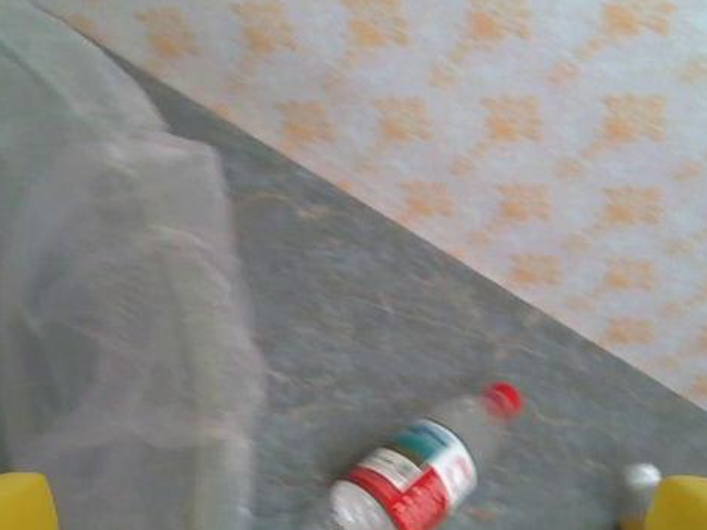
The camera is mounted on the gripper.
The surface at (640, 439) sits 25.8 in from the camera.
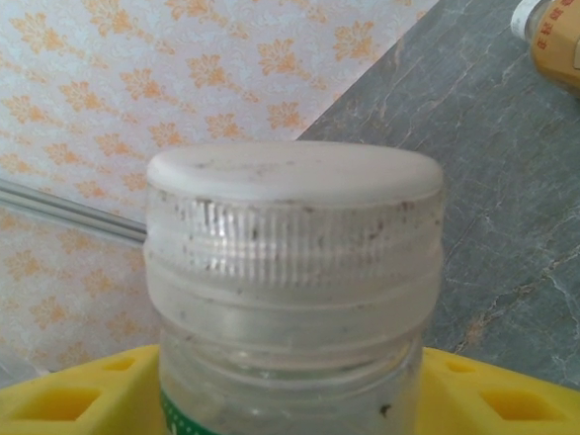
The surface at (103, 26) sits 17.7 in from the camera.
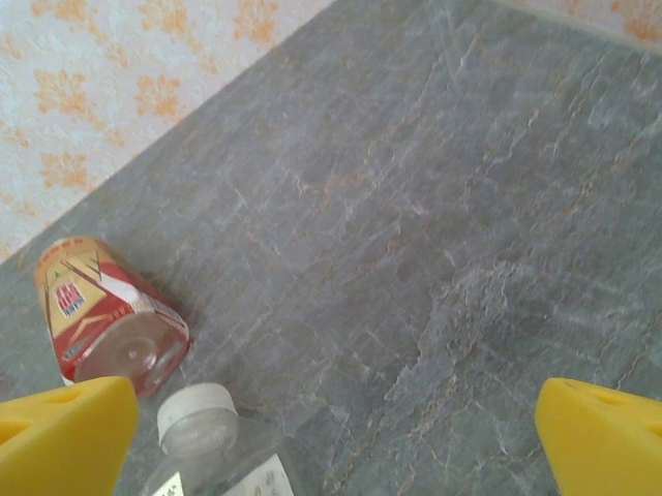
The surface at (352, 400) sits 8.4 in from the camera.
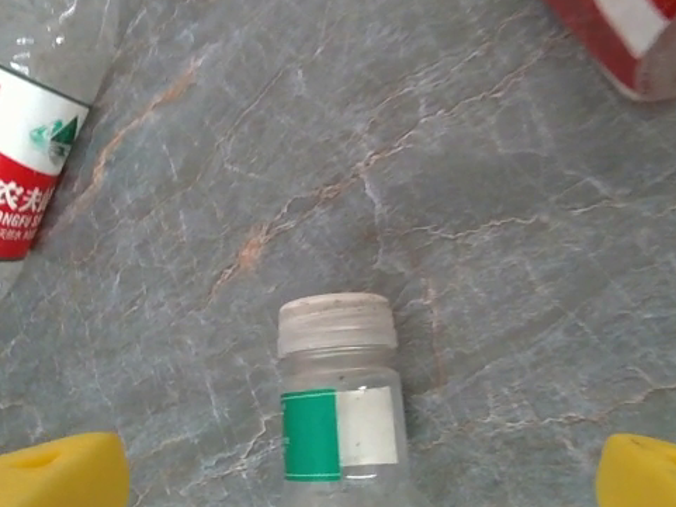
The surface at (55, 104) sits 10.7 in from the camera.
